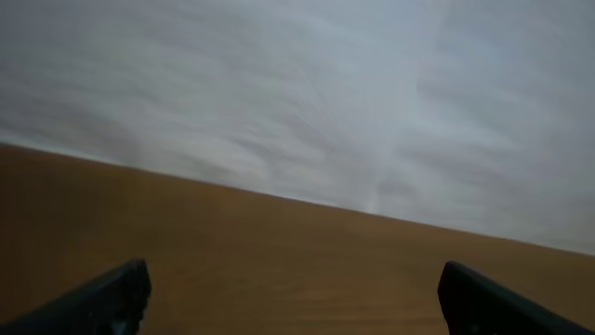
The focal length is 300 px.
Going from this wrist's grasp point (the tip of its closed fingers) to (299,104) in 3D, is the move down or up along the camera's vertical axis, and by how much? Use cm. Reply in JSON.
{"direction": "up", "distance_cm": 16.4}

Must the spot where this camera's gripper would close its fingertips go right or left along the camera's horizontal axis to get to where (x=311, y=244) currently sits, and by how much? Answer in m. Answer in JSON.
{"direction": "right", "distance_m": 0.039}

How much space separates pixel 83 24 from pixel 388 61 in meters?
0.57

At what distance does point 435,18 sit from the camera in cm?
55.5

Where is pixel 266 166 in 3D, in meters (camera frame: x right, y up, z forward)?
(-0.053, 0.005, 0.663)

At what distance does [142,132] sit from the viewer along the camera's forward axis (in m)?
0.62

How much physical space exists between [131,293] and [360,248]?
534mm

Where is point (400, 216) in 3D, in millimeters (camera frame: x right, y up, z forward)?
(263, -115, 723)

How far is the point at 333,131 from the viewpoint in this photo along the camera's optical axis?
0.64 meters

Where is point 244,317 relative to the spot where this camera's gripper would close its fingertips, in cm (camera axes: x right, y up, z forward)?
(-5.9, -15.5, 28.8)

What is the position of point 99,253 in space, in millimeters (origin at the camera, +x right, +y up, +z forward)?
(-273, -121, 425)

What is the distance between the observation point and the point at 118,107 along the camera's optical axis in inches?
23.68

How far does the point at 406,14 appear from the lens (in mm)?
552

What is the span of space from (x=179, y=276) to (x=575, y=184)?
2.862 feet

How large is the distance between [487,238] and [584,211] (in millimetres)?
238

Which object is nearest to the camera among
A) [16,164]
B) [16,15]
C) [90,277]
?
[90,277]

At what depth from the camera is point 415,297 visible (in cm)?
48.9

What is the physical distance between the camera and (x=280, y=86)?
59.6 centimetres

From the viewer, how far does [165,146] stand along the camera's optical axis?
0.64 m

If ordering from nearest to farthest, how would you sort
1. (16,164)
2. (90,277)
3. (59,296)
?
(59,296)
(90,277)
(16,164)

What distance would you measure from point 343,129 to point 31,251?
1.806 ft

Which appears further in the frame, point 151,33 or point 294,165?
point 294,165

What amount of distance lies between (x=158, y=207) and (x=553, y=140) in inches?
32.84

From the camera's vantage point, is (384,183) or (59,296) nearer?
(59,296)

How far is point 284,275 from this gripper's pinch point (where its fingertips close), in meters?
0.39

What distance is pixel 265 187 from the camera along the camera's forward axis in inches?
26.96
